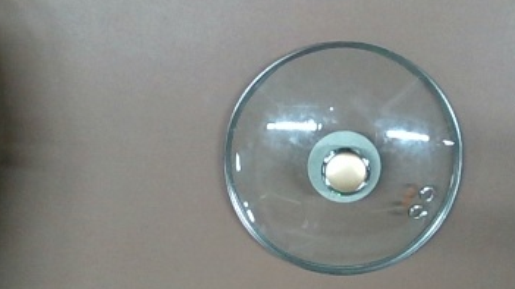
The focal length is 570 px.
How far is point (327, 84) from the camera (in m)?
0.575
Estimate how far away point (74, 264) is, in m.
0.615
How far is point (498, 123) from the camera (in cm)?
57.2
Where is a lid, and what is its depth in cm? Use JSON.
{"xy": [344, 153], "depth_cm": 52.5}
